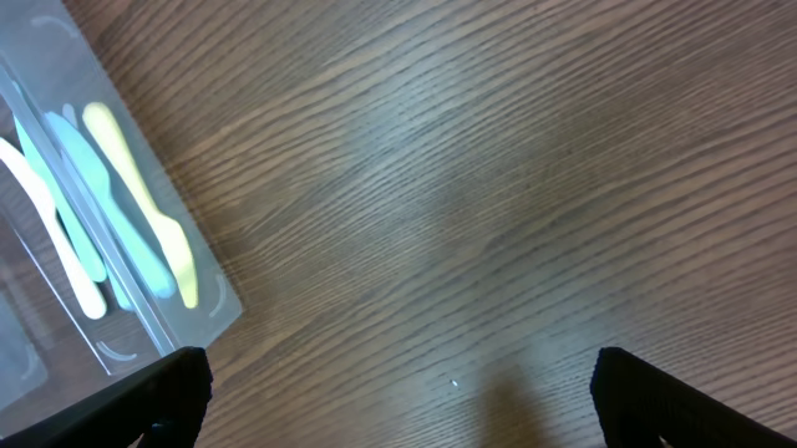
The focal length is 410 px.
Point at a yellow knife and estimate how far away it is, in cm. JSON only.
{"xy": [97, 117], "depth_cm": 30.6}
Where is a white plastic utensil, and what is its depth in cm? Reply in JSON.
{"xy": [87, 293], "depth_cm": 34.5}
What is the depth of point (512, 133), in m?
0.273
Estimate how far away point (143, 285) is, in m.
0.335
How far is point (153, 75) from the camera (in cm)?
30.8
